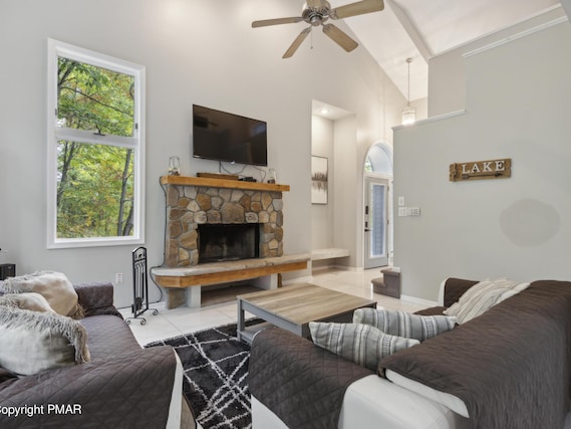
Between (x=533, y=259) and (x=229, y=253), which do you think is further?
(x=229, y=253)

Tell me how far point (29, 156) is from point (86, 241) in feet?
3.38

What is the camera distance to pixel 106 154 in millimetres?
3577

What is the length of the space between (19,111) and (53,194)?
0.87m

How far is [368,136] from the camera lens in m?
6.56

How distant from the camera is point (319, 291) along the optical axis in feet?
9.87

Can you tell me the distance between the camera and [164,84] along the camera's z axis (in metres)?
3.87

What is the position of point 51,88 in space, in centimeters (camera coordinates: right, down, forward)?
(-247, -132, 314)

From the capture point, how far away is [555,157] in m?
3.08

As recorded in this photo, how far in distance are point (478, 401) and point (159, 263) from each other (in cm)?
371

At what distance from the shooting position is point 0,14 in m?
2.88

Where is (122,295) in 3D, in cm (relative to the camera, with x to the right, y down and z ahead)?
(-196, 98, 361)

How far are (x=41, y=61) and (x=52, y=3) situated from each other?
0.65 metres

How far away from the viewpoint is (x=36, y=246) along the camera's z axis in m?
3.07

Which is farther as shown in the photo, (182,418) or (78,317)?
(78,317)

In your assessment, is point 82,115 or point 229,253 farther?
point 229,253

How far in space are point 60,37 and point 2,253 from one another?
2319 mm

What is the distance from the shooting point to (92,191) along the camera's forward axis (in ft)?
11.5

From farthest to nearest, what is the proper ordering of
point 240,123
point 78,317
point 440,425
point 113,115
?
point 240,123 → point 113,115 → point 78,317 → point 440,425

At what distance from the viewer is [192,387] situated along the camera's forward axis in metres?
2.02

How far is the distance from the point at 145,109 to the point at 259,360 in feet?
11.4

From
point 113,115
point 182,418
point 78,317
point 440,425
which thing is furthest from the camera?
point 113,115

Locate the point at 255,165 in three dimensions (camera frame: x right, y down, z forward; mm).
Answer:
(-474, -762, 4735)
